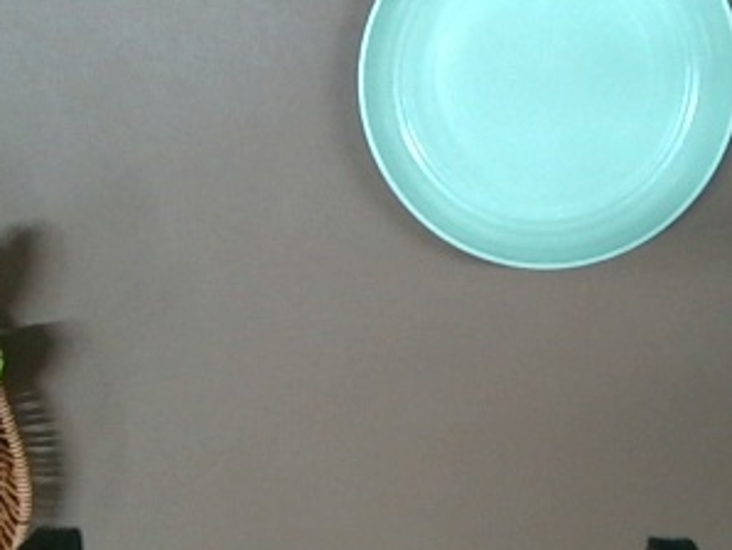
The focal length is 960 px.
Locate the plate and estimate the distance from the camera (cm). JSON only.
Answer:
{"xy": [551, 74], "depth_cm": 50.3}

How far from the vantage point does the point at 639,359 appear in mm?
546

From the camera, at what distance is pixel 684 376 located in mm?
546

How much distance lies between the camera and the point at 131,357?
22.72 inches

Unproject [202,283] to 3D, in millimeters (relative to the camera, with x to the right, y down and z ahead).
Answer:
(-94, 4, 561)

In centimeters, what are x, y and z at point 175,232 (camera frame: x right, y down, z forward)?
(-10.9, -2.5, 55.4)

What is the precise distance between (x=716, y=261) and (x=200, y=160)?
297 mm

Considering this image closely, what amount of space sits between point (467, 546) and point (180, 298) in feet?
0.754

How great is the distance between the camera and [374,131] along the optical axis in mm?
508

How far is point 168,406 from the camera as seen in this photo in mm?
583

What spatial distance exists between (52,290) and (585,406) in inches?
12.60

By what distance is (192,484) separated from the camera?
0.595 m

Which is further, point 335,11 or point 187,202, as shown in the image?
point 187,202

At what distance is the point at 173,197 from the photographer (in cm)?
54.9

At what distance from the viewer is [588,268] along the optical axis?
21.08 inches

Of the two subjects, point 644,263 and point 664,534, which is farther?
point 664,534

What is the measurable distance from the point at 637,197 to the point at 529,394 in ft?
0.435

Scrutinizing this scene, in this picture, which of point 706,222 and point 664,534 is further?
point 664,534
